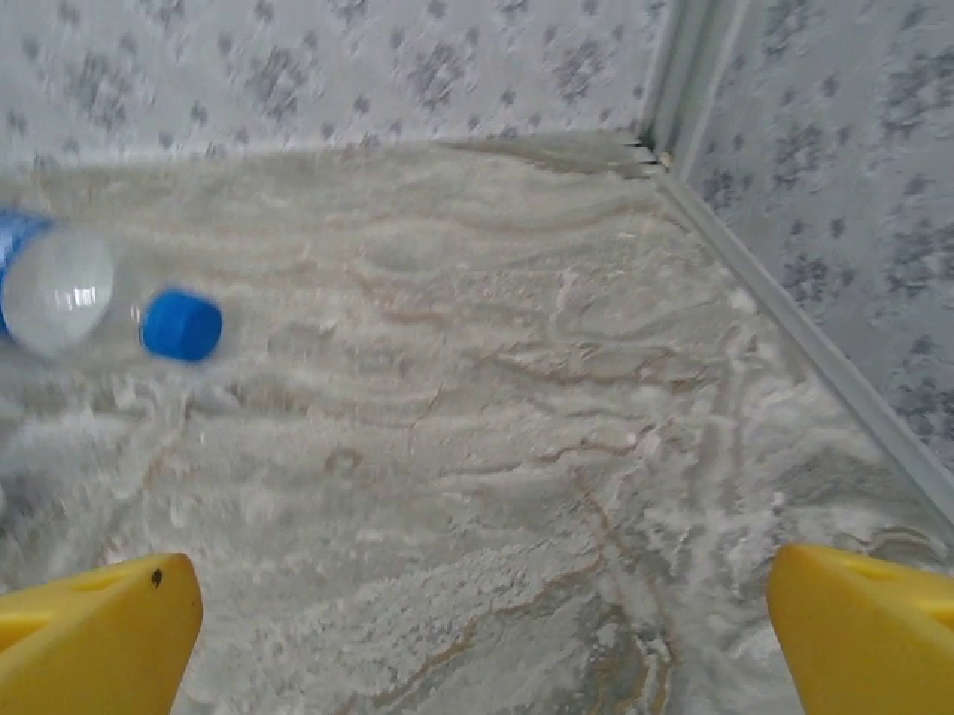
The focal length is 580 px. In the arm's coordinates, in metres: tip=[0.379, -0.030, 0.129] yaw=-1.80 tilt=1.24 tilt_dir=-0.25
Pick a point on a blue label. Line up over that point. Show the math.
Blue label: pixel (21, 227)
Going straight down, the gripper lands: below the picture
Offset right in the picture ≈ -0.189 m
Offset up in the picture ≈ 0.173 m
Picture right, in the arm's axes = (cos(yaw), sin(yaw)) = (cos(-1.80), sin(-1.80)) = (-0.227, -0.974)
Picture up, in the arm's axes = (-sin(yaw), cos(yaw)) = (0.974, -0.227)
Move = offset right * picture right + offset up * picture up = -0.189 * (-0.227, -0.974) + 0.173 * (0.974, -0.227) = (0.211, 0.145) m
Target = tip + move = (0.379, -0.030) + (0.211, 0.145) = (0.590, 0.115) m
Length of the move = sqrt(0.211^2 + 0.145^2) = 0.256 m
Lined up already (within 0.02 m)? 0.256 >= 0.02, so no
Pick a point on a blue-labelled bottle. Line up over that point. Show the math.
Blue-labelled bottle: pixel (84, 304)
Going straight down, the gripper lands: below the picture
Offset right in the picture ≈ -0.162 m
Offset up in the picture ≈ 0.149 m
Picture right, in the arm's axes = (cos(yaw), sin(yaw)) = (cos(-1.80), sin(-1.80)) = (-0.227, -0.974)
Picture up, in the arm's axes = (-sin(yaw), cos(yaw)) = (0.974, -0.227)
Move = offset right * picture right + offset up * picture up = -0.162 * (-0.227, -0.974) + 0.149 * (0.974, -0.227) = (0.182, 0.124) m
Target = tip + move = (0.379, -0.030) + (0.182, 0.124) = (0.561, 0.094) m
Length of the move = sqrt(0.182^2 + 0.124^2) = 0.220 m
Lined up already (within 0.02 m)? 0.220 >= 0.02, so no
